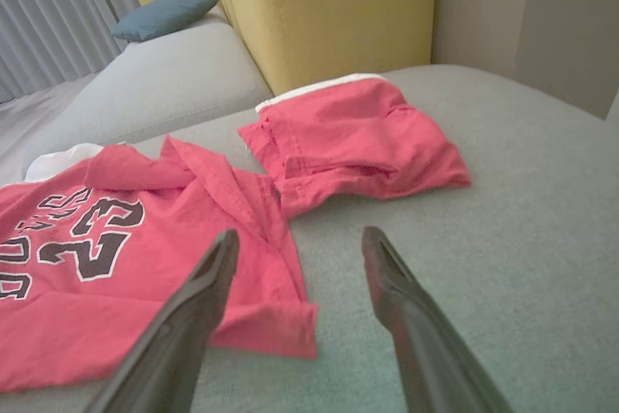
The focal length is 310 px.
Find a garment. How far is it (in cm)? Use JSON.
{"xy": [340, 139], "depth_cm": 24.3}
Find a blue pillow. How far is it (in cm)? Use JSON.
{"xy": [163, 16], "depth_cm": 143.3}
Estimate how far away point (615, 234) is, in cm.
18.5
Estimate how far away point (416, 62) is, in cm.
59.2
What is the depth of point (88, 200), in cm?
30.9
